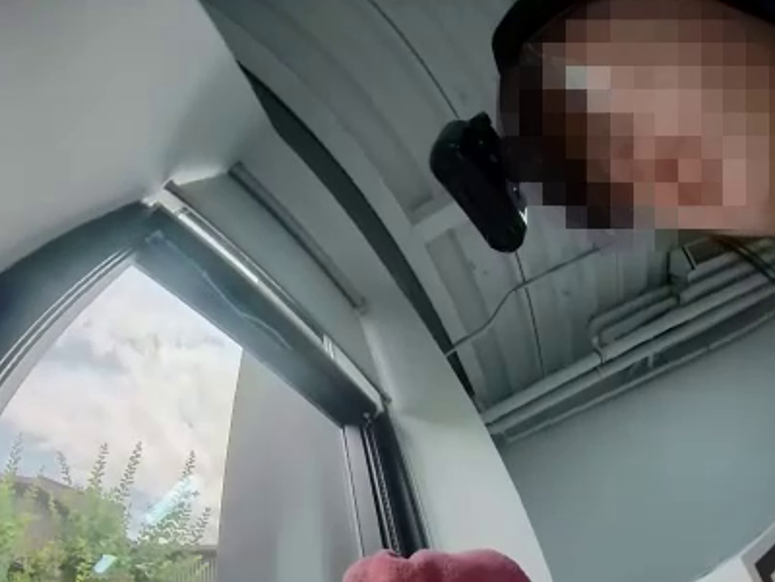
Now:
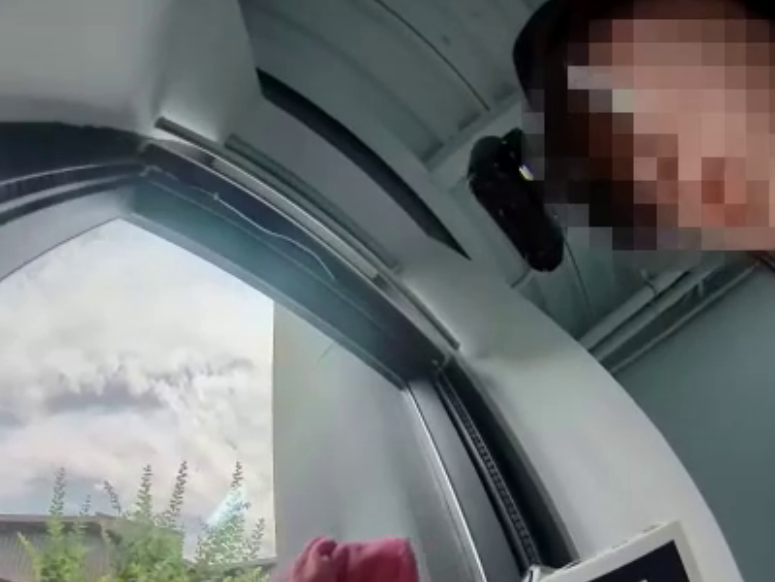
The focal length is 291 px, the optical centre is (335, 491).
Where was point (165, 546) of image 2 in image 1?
[111, 523]
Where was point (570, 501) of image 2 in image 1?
[443, 542]
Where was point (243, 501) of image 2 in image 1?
[192, 489]
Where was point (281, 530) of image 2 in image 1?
[225, 527]
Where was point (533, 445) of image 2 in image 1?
[426, 494]
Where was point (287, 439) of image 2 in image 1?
[241, 443]
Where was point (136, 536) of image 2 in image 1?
[83, 510]
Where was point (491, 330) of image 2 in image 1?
[415, 396]
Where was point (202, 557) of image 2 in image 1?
[145, 539]
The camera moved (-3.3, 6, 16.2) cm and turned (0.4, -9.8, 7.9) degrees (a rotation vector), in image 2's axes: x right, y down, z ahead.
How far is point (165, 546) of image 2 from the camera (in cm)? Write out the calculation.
Same point in image 1: (111, 523)
Lens distortion: too large to triangulate
Estimated depth ≈ 197.9 cm
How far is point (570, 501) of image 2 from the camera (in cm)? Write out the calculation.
Same point in image 1: (443, 542)
Lens distortion: too large to triangulate
Estimated depth ≈ 40.3 cm
